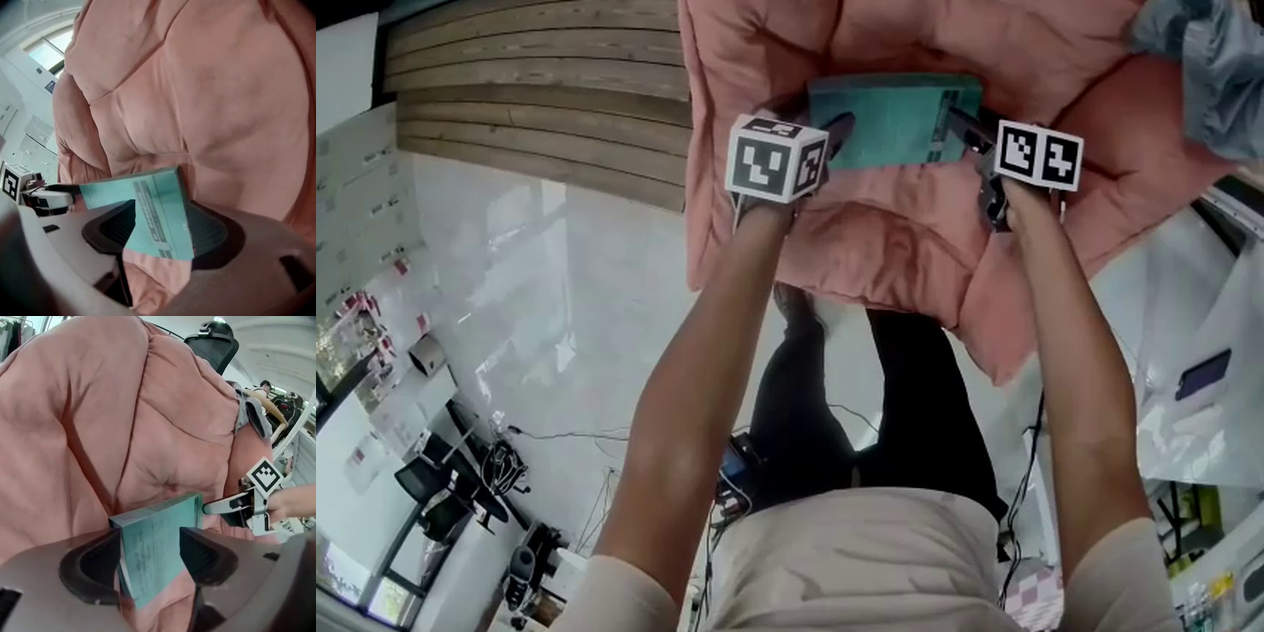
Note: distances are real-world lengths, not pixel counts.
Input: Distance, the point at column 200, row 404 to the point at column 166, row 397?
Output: 92 mm
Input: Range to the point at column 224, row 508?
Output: 218 mm
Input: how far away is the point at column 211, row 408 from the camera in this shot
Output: 233 mm
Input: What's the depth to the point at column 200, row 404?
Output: 223 mm
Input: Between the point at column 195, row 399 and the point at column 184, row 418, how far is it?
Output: 54 mm
